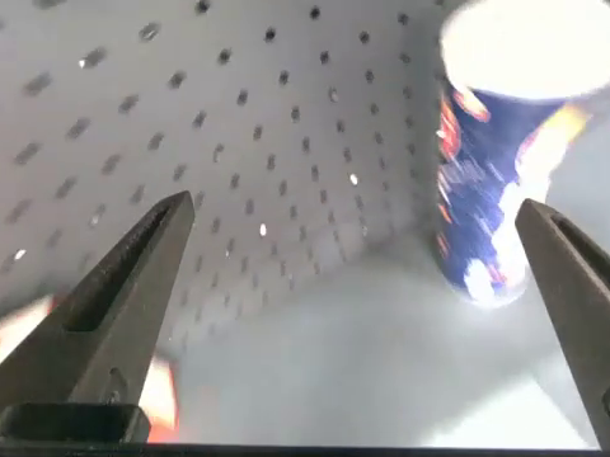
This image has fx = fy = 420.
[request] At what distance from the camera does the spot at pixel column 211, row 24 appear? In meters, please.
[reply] roughly 0.194 m
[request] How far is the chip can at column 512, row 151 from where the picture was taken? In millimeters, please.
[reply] roughly 203 mm
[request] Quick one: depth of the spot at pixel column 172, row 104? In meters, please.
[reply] roughly 0.211 m
